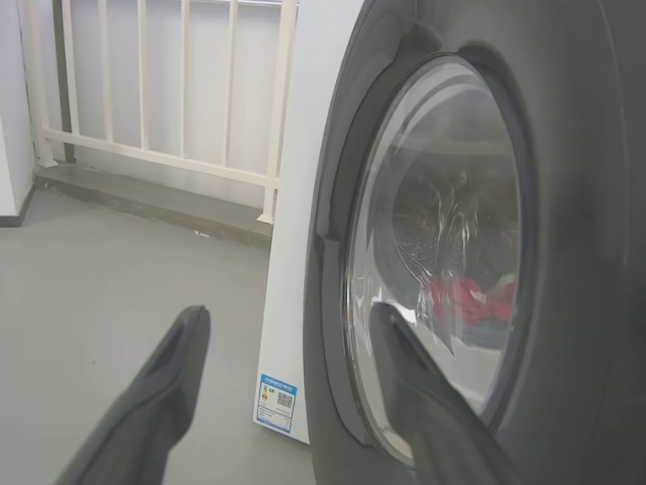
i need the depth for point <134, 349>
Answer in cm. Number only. 88.8
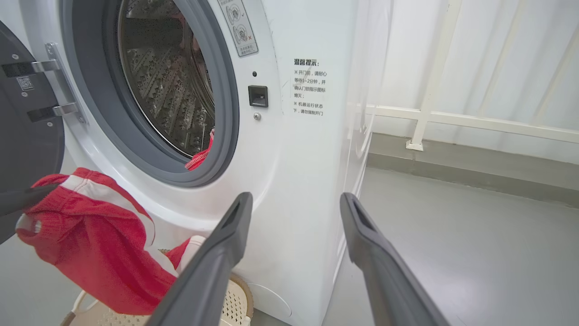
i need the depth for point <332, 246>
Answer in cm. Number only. 29.8
